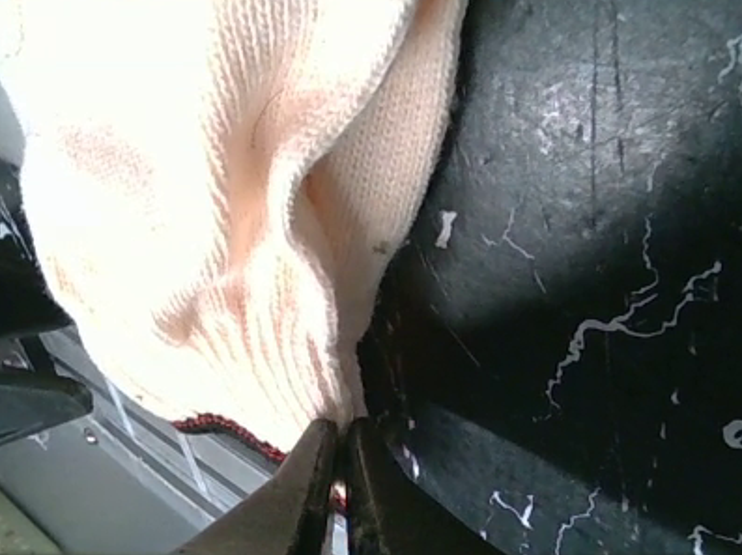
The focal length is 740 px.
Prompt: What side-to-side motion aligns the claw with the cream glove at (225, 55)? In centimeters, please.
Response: 1.6 centimetres left.

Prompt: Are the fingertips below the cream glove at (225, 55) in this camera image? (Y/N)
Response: Y.

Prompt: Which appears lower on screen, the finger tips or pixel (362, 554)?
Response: Pixel (362, 554).

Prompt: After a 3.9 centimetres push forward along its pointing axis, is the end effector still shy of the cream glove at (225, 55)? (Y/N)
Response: N.

